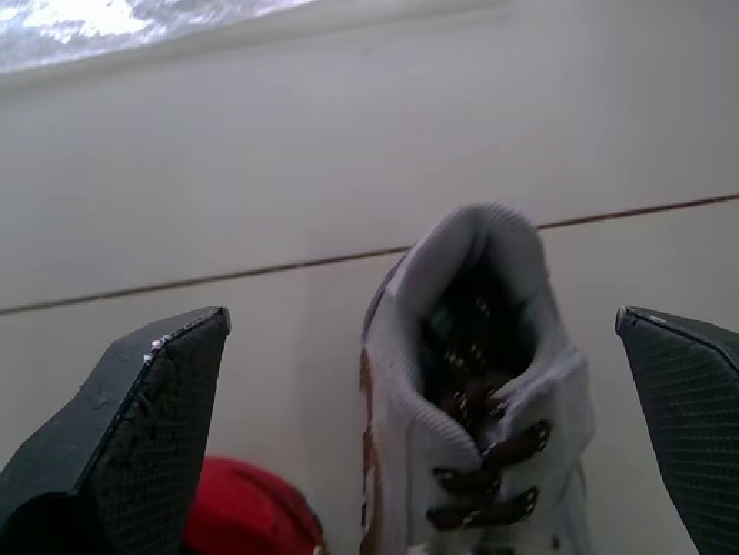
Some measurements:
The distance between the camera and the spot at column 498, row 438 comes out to 0.122 m.
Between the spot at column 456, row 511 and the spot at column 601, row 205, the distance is 0.150 m.
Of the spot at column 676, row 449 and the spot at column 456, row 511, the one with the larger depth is the spot at column 456, row 511.
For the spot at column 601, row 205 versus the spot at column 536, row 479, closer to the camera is the spot at column 536, row 479.
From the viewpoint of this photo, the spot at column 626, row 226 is 0.221 m away.
